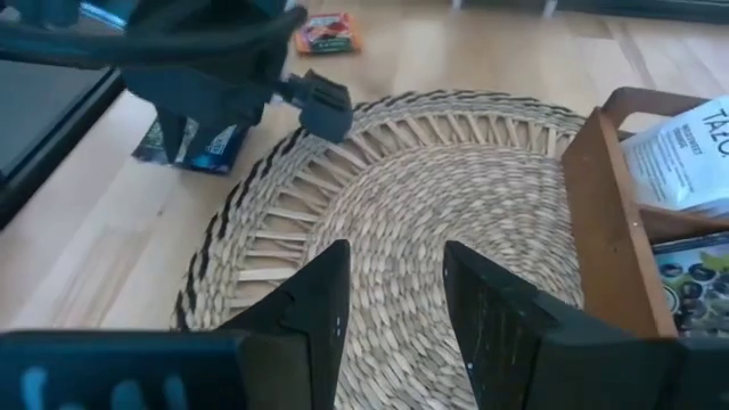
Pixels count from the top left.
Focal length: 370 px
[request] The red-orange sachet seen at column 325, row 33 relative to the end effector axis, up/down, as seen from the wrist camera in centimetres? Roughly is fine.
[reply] 9cm up
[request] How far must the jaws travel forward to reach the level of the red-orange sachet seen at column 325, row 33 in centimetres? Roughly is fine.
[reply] 32cm
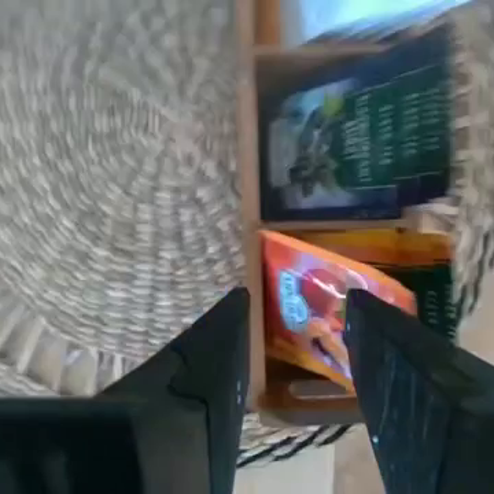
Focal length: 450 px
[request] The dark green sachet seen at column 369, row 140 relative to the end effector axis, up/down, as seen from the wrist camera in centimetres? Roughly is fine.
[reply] 3cm up
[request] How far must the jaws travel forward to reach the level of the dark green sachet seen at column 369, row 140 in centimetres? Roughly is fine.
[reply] 9cm
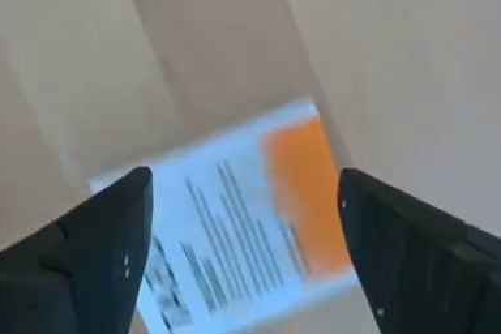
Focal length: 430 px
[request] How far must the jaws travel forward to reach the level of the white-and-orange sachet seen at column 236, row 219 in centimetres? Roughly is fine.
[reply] 3cm
